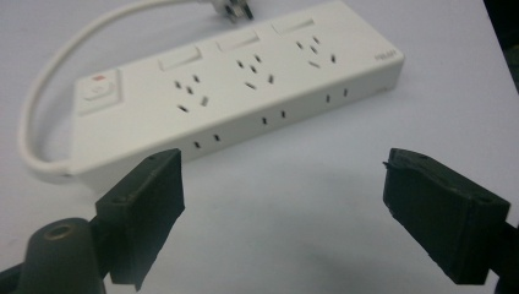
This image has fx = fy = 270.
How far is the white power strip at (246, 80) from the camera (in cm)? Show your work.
Real size ≈ 21.0 cm
Edge pixels: (73, 141), (378, 35)
Size in the image = √((378 - 73)² + (141 - 35)²) = 323 px
Distance = focal length × real size / size in the image = 270 × 21.0 / 323 = 17.6 cm
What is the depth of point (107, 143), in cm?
15.4
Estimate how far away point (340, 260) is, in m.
0.13
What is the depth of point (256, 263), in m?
0.13
